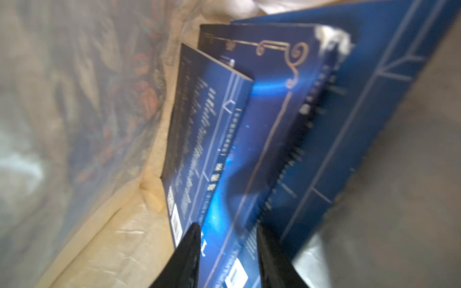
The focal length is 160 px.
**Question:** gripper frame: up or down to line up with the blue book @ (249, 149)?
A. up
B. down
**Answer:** A

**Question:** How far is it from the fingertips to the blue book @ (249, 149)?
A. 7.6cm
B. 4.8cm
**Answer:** B

